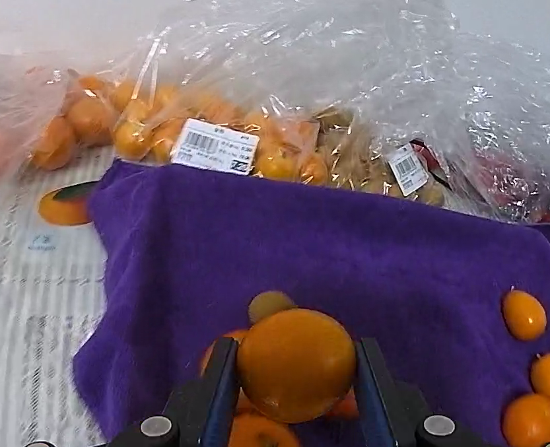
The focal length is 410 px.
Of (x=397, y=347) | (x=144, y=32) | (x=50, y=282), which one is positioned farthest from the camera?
(x=144, y=32)

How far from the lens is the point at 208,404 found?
0.08m

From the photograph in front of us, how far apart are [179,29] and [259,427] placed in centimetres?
27.4

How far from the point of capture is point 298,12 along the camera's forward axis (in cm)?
29.7

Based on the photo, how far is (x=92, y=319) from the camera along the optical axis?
19.9 cm

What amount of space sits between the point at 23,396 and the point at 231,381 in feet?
0.44

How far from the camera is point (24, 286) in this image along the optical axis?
0.20m

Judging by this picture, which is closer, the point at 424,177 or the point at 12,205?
the point at 12,205

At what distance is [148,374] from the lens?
164 millimetres

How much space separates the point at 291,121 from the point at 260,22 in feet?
0.28

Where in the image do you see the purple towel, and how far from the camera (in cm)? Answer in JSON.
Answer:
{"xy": [336, 250], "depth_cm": 27.2}

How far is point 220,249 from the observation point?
243mm

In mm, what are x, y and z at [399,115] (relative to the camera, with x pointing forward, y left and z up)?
(325, -104, 92)

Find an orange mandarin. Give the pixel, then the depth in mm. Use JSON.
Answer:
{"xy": [296, 364], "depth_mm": 100}

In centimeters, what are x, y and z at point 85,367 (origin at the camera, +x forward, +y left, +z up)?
(15.6, 8.4, -6.2)

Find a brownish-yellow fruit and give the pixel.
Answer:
(271, 304)

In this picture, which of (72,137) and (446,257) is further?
(446,257)

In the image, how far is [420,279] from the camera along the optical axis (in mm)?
276

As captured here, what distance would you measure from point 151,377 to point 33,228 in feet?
0.44

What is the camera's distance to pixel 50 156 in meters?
0.25
